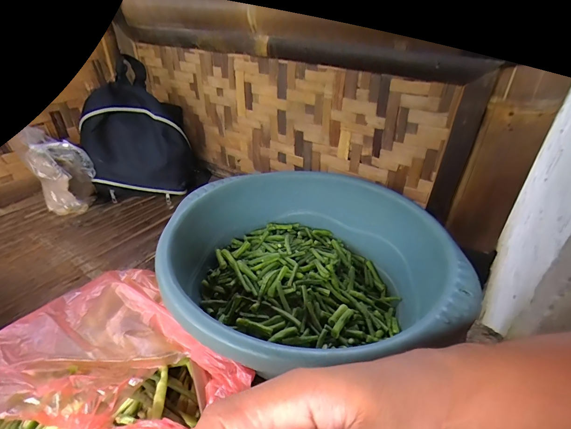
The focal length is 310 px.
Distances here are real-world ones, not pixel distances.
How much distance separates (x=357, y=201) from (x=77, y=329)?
41.6cm

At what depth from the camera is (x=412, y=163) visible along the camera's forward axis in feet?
1.839

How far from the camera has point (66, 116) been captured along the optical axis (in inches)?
29.78

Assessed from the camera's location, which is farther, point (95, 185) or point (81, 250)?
point (95, 185)

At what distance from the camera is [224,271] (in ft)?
1.462

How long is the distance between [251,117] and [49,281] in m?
0.492

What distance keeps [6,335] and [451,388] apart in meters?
0.349

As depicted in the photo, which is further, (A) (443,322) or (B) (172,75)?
(B) (172,75)

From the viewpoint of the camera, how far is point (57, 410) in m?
0.239

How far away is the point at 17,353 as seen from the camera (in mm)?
265

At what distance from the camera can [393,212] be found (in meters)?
0.483

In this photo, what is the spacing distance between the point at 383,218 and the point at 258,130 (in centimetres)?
36.6

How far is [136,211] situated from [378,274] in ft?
1.813

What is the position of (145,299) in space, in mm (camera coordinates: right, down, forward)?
(-143, 87, 320)

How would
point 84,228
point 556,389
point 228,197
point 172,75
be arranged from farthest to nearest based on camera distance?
1. point 172,75
2. point 84,228
3. point 228,197
4. point 556,389

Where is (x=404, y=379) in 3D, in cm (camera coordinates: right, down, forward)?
(6.2, 8.6, 16.2)

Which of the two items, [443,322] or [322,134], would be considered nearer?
[443,322]

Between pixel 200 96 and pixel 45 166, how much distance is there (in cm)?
35.6

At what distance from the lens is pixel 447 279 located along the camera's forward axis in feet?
1.064

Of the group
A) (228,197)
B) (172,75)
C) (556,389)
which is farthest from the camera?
(172,75)

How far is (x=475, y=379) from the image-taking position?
18.8 cm

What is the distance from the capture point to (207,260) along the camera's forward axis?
467 mm

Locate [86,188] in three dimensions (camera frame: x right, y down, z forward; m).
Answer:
(-0.444, -0.059, 0.696)
